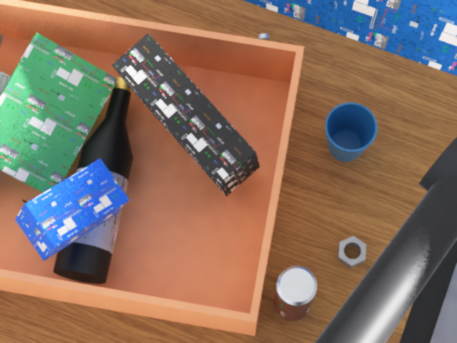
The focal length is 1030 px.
Estimate the real-world distance between the book at (x=48, y=112) and the box at (x=187, y=114). I need it in feet. Just the number. Answer: 0.7
What's the z-distance of the book at (x=48, y=112) from the camera? I need it in feet. Just the number. Answer: 4.8
Work out how far the spot at (x=198, y=299) is from the camera's viewpoint. I need it in feet. Just the number. Answer: 4.8
How far into the scene is the nut at (x=355, y=244), counting from the camera? I need it in feet. Just the number. Answer: 4.9
